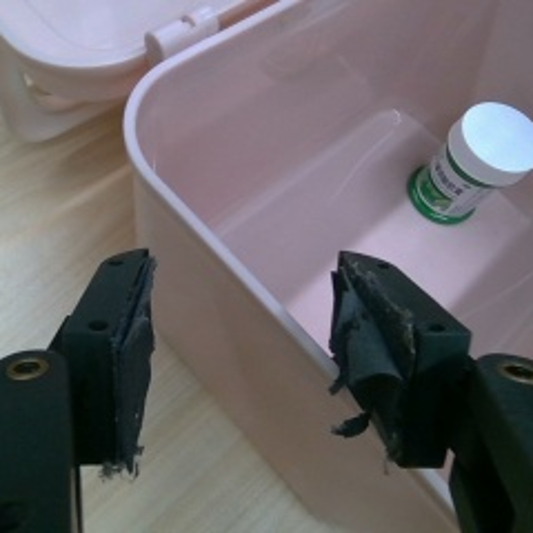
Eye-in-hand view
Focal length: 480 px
The depth of the white cap located at (496, 143) is 22 centimetres.
To grasp the white cap located at (496, 143), the gripper must open about 4 centimetres.
